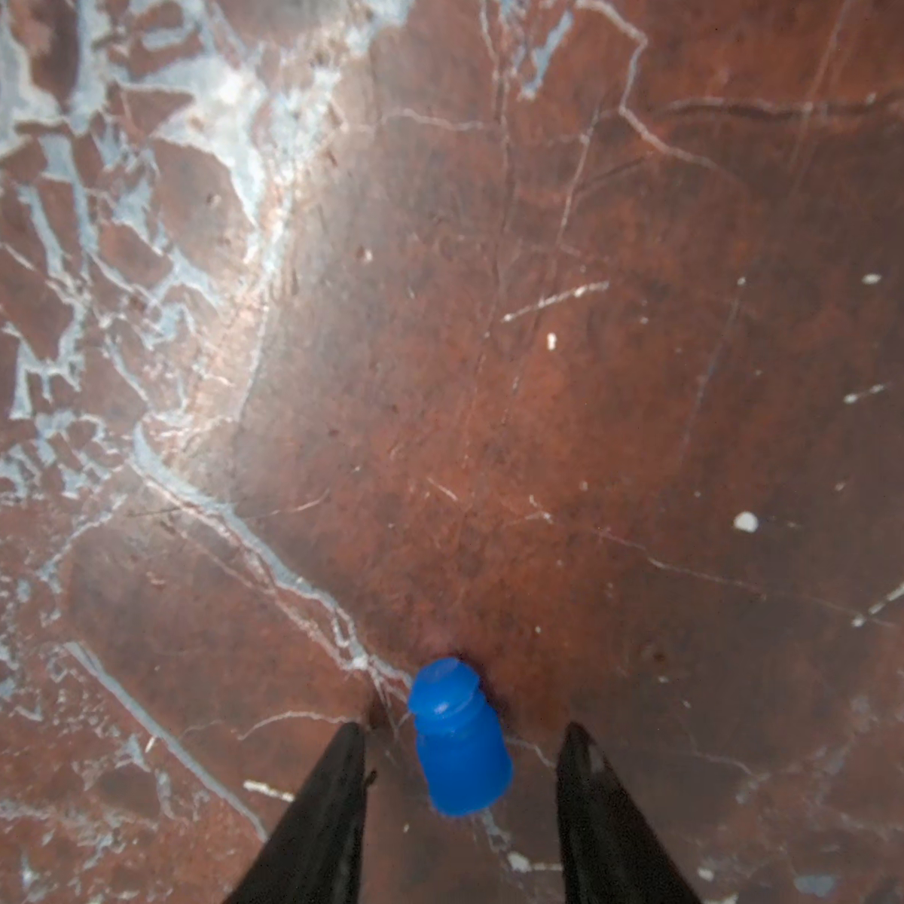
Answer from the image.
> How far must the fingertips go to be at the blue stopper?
0.008 m
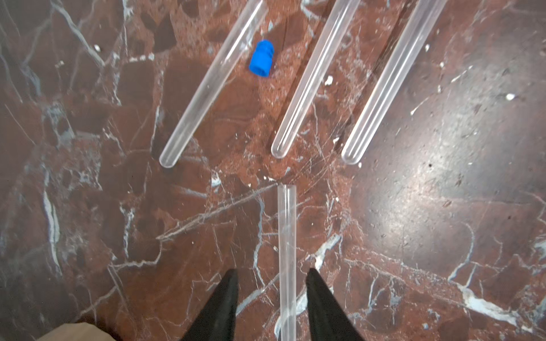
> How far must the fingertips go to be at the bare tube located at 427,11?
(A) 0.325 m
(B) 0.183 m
B
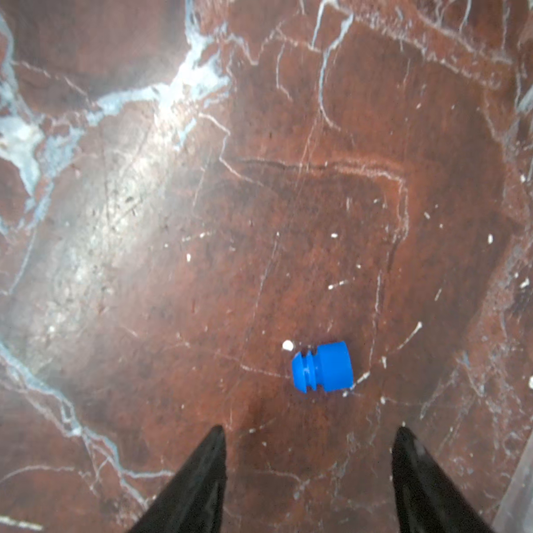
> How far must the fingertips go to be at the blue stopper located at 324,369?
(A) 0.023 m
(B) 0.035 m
A
